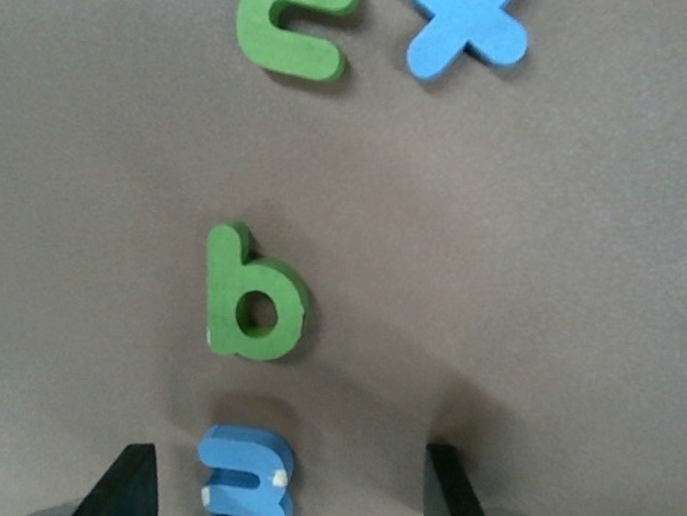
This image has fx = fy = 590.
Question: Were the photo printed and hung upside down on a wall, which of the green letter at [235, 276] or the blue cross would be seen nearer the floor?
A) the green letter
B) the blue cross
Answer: B) the blue cross

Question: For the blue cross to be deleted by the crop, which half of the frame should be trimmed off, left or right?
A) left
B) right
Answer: B) right

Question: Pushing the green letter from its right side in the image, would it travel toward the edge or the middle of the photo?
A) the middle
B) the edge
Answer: B) the edge

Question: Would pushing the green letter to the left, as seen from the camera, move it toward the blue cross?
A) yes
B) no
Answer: B) no

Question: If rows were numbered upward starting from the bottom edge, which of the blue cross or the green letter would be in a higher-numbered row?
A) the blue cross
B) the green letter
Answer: A) the blue cross

